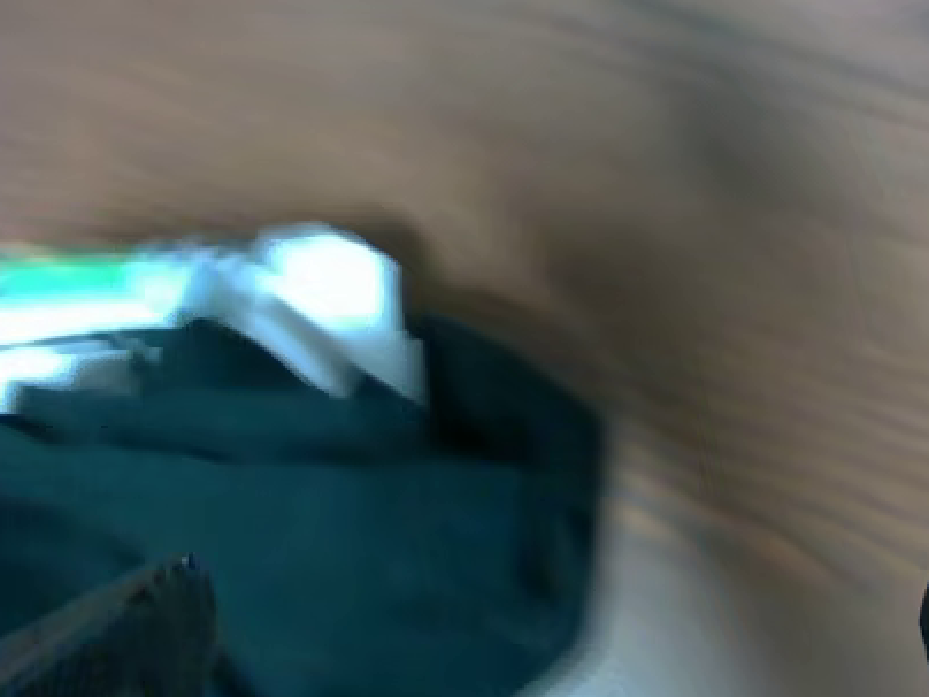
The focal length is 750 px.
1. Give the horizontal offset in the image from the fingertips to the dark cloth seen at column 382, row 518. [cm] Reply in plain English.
To line the gripper up with the dark cloth seen at column 382, row 518, it needs to move 4.5 centimetres to the left.
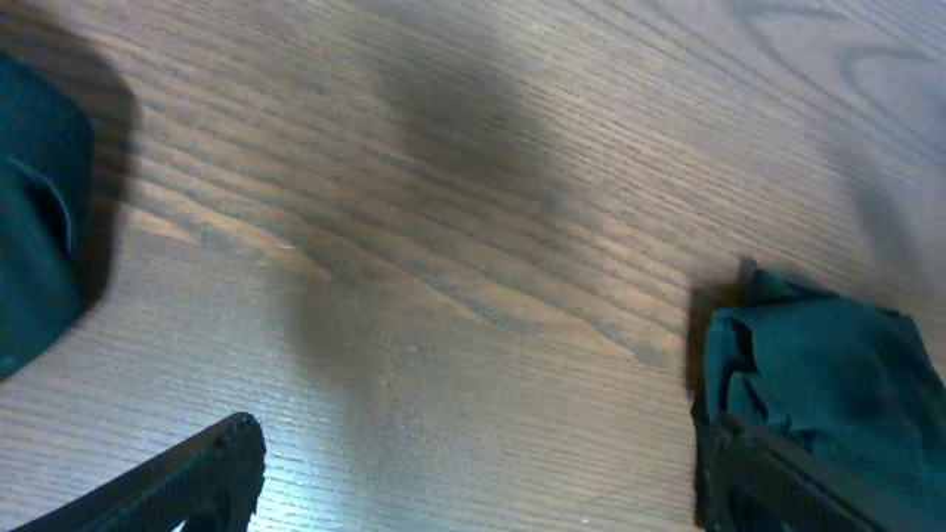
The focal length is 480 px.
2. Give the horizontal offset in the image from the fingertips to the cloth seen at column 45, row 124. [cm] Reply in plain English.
To line the gripper up with the cloth seen at column 45, row 124, it needs to move 14.5 centimetres to the left.
